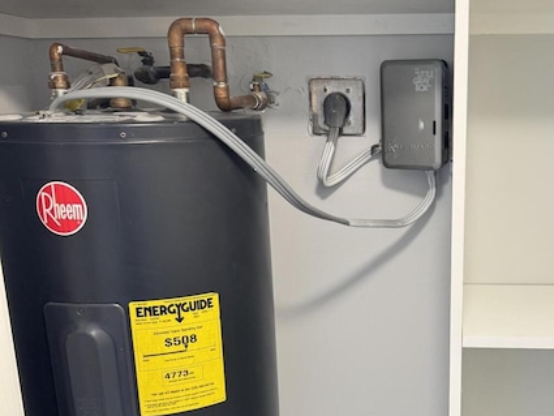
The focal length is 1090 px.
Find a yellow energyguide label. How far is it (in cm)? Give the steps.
Position in the image: (177, 354)
Edge pixels: (177, 297), (177, 411)
Span in the image = 411 − 297 = 114 px
Physical span ≈ 18.6 cm
Depth = focal length × physical span ÷ span in the image = 1090 × 18.6 ÷ 114 = 177.8 cm
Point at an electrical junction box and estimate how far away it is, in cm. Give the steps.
Position in the image: (415, 114)
Edge pixels: (413, 60), (416, 167)
Span in the image = √((416 − 413)² + (167 − 60)²) = 107 px
Physical span ≈ 20.4 cm
Depth = focal length × physical span ÷ span in the image = 1090 × 20.4 ÷ 107 = 207.8 cm
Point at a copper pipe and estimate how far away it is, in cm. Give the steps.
Position in the image: (215, 65)
Edge pixels: (171, 24), (254, 110)
Span in the image = √((254 − 171)² + (110 − 24)²) = 120 px
Physical span ≈ 20.8 cm
Depth = focal length × physical span ÷ span in the image = 1090 × 20.8 ÷ 120 = 188.9 cm
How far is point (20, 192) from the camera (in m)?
1.725
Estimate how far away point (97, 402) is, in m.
1.775
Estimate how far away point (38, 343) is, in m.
1.784
